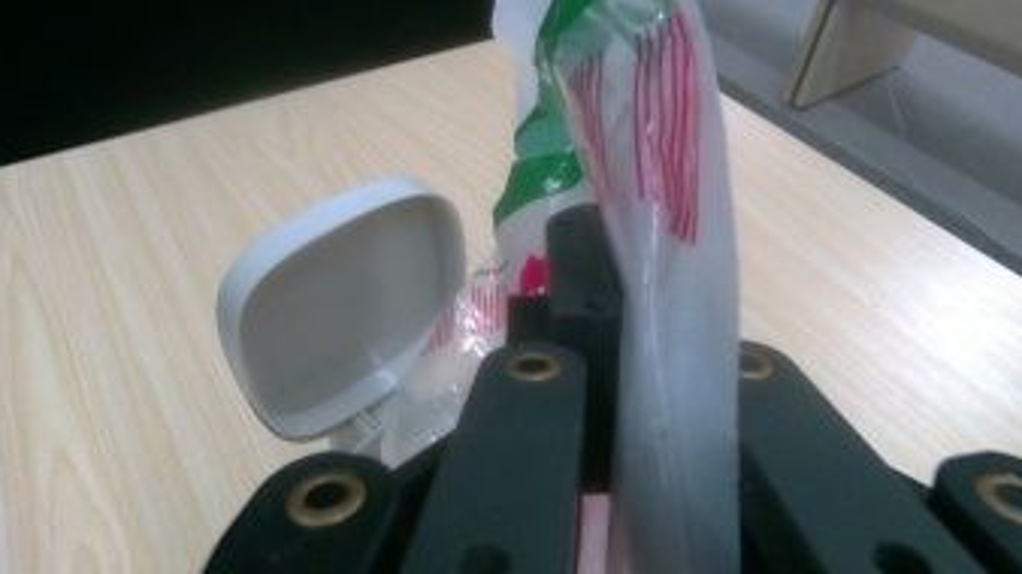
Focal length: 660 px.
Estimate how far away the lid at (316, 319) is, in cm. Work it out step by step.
Physical size: about 7.4 cm
Edge pixels: (233, 367), (461, 237)
Size in pixels = sqrt((461 - 233)^2 + (367 - 237)^2) = 262 px
Distance from the camera = focal length * physical size / size in pixels = 660 * 7.4 / 262 = 18.6 cm
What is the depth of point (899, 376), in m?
0.375
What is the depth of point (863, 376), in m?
0.374
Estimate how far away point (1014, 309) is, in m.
0.426
